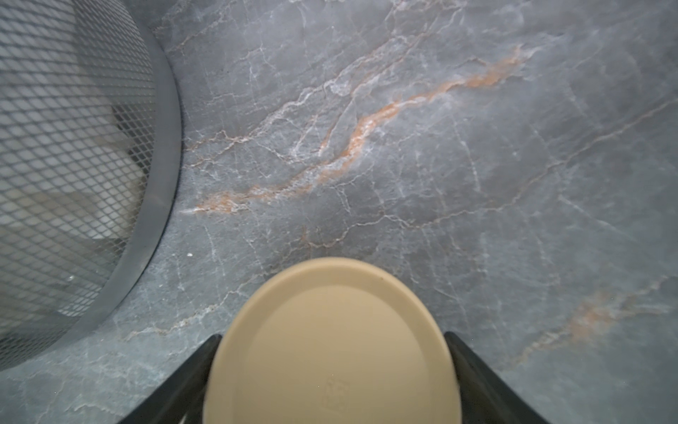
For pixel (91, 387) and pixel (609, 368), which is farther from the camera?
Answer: Pixel (91, 387) is more distant.
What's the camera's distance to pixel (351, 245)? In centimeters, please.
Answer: Roughly 11.0 centimeters.
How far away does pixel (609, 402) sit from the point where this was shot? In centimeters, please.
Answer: Pixel (609, 402) sits about 8.6 centimeters away.
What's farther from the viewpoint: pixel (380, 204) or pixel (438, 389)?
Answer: That's pixel (380, 204).
